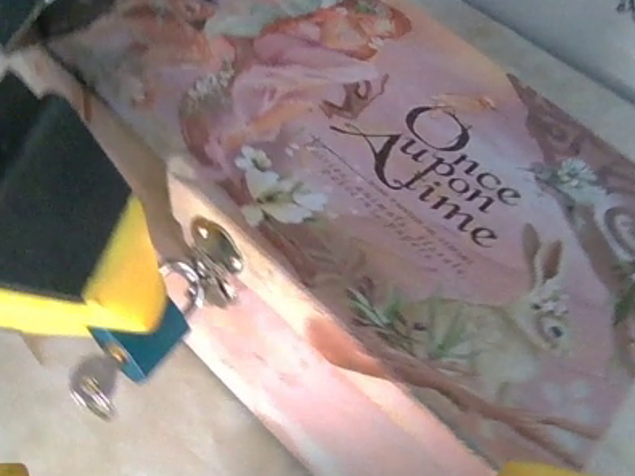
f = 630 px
**Would point (327, 0) be more than 20 cm from the camera in this shot?
(a) No
(b) Yes**
b

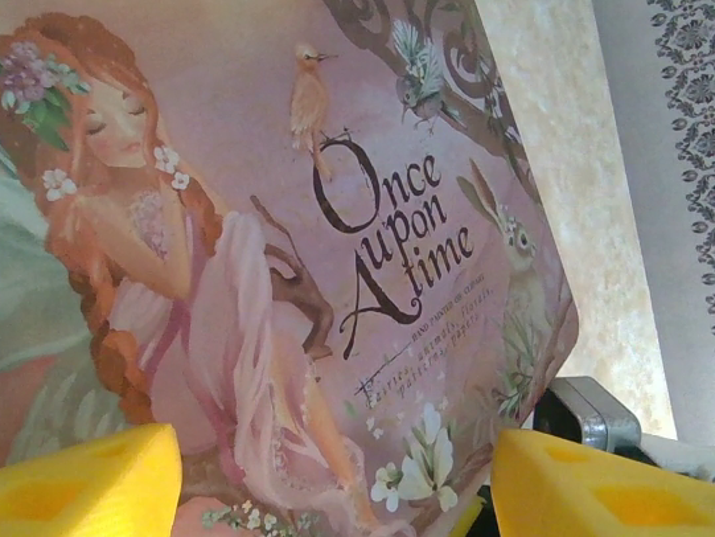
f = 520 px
**Would point (594, 206) be more than 20 cm from the camera in this shot?
(a) No
(b) Yes**
b

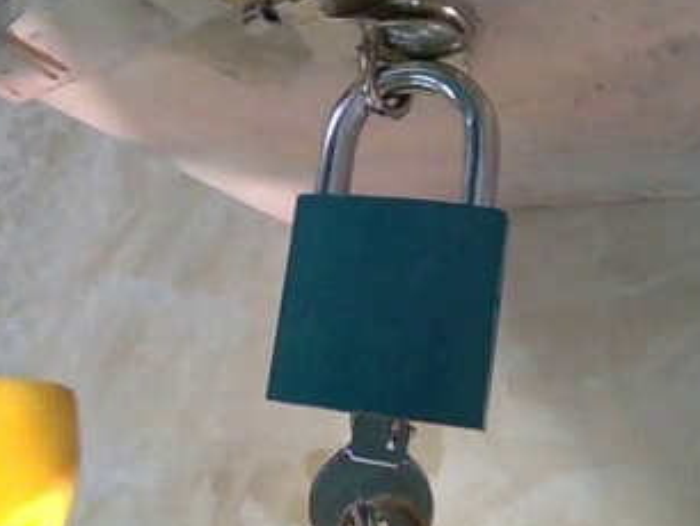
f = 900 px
**Would point (152, 252) be more than 60 cm from the camera in this shot?
(a) No
(b) Yes**
a

